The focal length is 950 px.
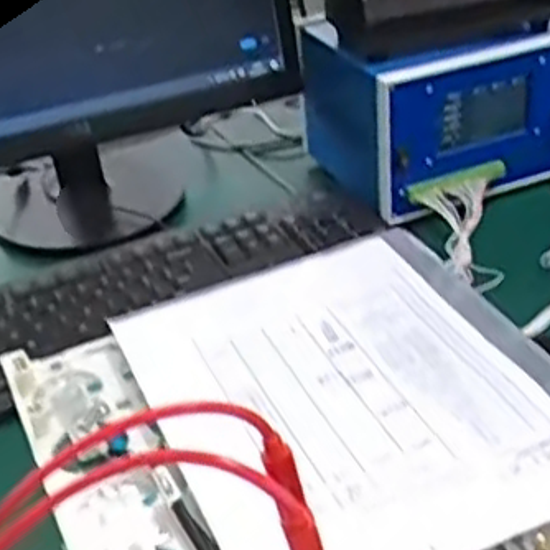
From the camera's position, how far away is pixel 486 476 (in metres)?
0.361

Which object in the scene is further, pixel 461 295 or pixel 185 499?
pixel 461 295

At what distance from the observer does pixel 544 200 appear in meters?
0.810

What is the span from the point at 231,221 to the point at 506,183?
9.34 inches

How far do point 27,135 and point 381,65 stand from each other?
0.315 meters

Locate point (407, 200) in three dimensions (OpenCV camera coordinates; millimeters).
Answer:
(110, -62, 788)

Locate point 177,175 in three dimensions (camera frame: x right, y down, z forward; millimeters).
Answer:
(-97, -99, 956)

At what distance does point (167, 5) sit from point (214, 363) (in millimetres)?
481

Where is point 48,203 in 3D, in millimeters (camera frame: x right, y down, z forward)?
(-212, -67, 913)

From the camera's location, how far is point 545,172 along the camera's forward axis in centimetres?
82.2

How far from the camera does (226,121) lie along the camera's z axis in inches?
39.69

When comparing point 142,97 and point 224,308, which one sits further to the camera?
point 142,97

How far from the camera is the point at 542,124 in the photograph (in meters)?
0.808

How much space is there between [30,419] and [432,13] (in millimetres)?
499

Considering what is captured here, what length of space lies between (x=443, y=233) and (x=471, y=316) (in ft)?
1.174

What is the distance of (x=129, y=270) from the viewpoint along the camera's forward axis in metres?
0.767

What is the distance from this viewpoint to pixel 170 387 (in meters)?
0.424

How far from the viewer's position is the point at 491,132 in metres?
0.796

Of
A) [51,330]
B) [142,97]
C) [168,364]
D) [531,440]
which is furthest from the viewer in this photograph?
[142,97]

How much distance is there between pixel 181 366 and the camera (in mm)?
435

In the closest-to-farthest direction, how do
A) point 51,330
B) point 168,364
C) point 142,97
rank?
point 168,364 → point 51,330 → point 142,97

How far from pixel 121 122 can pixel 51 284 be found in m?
0.182

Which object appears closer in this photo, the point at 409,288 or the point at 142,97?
the point at 409,288
